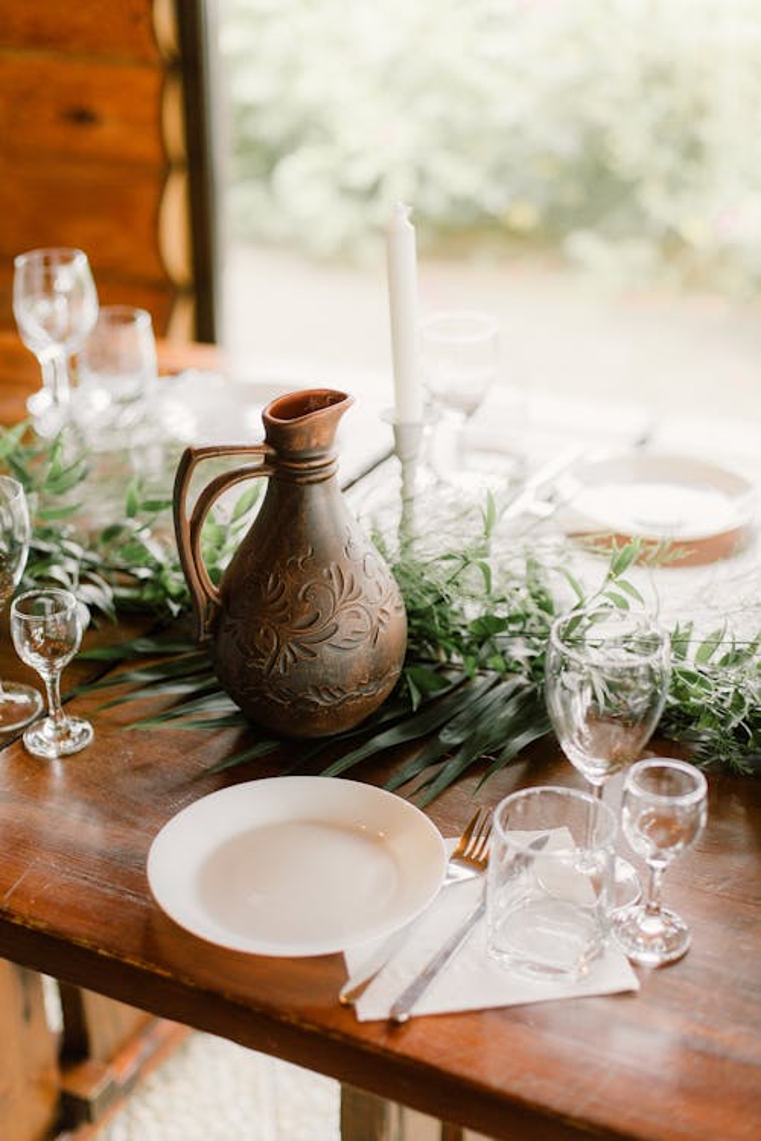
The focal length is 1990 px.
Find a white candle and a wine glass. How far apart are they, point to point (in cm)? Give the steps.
White candle: pixel (404, 317), depth ≈ 162.0 cm
Wine glass: pixel (606, 699), depth ≈ 135.4 cm
Difference across the image ≈ 32.3 cm
Depth difference = 162.0 - 135.4 = 26.6 cm
Straight-line distance = √(difference across the image² + depth difference²) = √(32.3² + 26.6²) = 41.8 cm
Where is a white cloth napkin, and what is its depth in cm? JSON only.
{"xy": [472, 966], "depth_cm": 129.8}
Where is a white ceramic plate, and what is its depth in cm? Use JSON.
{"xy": [297, 864], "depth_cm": 139.0}
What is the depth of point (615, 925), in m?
1.331
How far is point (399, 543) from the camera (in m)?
1.639
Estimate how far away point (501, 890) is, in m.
1.308
